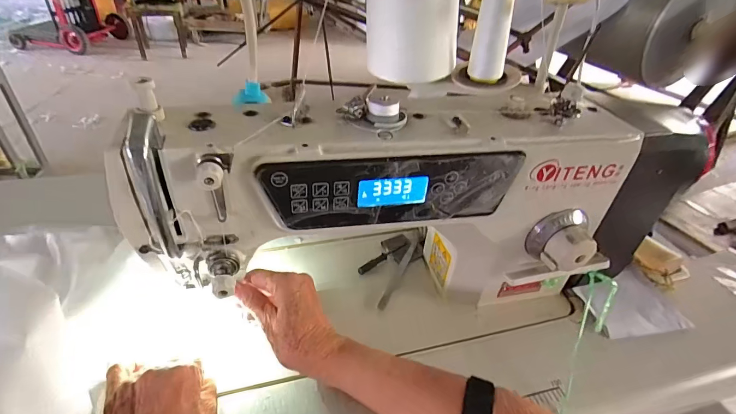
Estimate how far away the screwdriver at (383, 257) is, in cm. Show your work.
Opposite edges: (358, 273), (405, 243)
Real size parallel to the image plane: about 7.0 cm
Size in the image = sqrt((405 - 358)^2 + (273 - 243)^2) = 56 px
Focal length: about 380 px
Distance = focal length * real size / size in the image = 380 * 7.0 / 56 = 47.5 cm
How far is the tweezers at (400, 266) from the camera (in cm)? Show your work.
Opposite edges: (418, 229), (383, 310)
Real size parallel to the image plane: about 10.8 cm
Size in the image = sqrt((418 - 383)^2 + (310 - 229)^2) = 88 px
Distance = focal length * real size / size in the image = 380 * 10.8 / 88 = 46.6 cm
